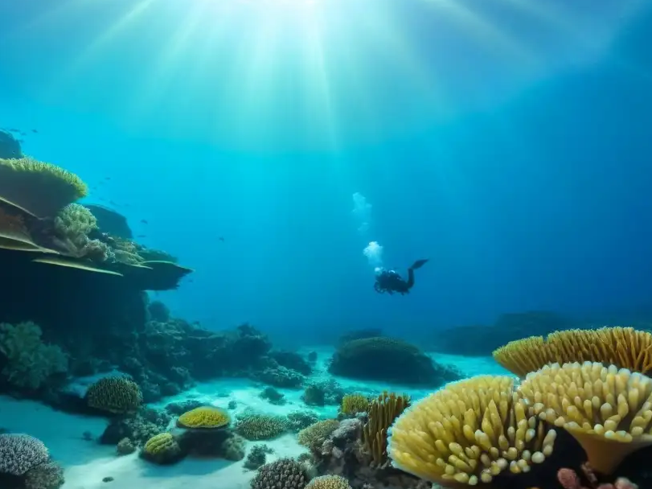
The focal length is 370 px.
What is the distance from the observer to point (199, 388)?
13256mm

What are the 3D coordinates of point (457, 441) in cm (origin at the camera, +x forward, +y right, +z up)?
(244, 84, -129)

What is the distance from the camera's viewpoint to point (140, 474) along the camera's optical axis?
20.2 feet

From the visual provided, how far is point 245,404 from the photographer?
1160 cm

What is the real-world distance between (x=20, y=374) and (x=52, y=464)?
3155 mm

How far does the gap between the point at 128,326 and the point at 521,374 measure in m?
11.7

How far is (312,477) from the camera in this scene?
15.3ft

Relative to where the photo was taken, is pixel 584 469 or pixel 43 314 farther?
pixel 43 314

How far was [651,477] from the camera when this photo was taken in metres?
2.46

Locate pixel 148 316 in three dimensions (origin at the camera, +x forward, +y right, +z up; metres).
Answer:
(13.31, -6.81, -2.76)

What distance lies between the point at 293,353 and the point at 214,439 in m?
12.7

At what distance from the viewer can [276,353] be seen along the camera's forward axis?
19.0m

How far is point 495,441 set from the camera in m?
2.40

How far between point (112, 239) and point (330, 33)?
31401 mm

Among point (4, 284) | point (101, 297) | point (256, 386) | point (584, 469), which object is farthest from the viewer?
point (256, 386)

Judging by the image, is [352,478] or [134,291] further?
[134,291]

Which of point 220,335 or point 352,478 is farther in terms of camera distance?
point 220,335

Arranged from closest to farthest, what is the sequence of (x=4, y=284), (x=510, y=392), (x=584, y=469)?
(x=584, y=469), (x=510, y=392), (x=4, y=284)

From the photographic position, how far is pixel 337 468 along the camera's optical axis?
15.2ft

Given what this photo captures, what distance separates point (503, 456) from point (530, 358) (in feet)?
6.08

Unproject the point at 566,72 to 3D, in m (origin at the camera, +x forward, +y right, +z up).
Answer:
(42.20, 25.60, 18.41)

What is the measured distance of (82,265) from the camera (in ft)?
26.6

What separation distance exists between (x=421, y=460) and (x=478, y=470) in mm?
328
